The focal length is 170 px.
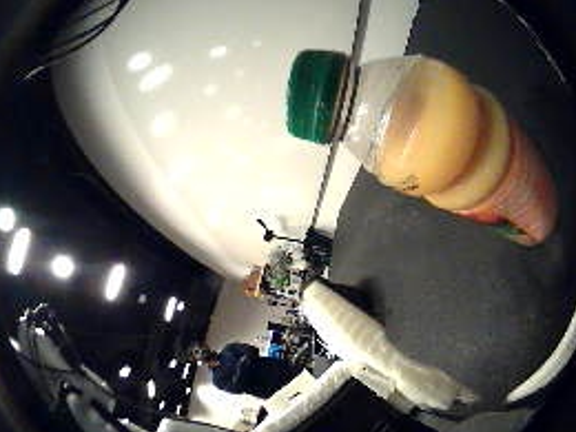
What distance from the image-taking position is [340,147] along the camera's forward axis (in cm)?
70.4

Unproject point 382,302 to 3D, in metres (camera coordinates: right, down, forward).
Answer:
(0.185, 0.170, 0.284)

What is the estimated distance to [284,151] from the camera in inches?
32.24

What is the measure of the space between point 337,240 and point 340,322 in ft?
2.041

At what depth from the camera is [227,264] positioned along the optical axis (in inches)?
144.50

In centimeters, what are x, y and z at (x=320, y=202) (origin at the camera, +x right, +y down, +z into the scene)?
(20.7, -8.7, 109.0)

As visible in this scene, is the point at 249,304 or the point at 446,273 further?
the point at 249,304

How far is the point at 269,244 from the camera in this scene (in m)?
1.910

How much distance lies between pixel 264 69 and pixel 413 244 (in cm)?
70.8

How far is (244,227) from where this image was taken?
1.693 m

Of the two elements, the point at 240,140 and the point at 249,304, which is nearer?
the point at 240,140

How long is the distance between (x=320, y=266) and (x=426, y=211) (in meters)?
1.490

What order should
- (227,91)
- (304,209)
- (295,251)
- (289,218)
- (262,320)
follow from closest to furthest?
1. (227,91)
2. (304,209)
3. (289,218)
4. (295,251)
5. (262,320)

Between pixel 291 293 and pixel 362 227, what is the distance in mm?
1472

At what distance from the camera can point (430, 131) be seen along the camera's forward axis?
37 mm

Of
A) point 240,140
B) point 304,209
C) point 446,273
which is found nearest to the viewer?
point 446,273

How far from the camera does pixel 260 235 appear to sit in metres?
1.764

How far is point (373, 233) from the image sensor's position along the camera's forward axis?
1.421 ft

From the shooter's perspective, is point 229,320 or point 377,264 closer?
point 377,264

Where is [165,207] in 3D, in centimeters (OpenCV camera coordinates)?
(-159.4, -12.6, 193.3)

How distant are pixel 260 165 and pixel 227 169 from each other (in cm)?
25.5

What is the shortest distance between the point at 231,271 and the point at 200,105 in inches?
166.91

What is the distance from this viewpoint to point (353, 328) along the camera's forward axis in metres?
0.264
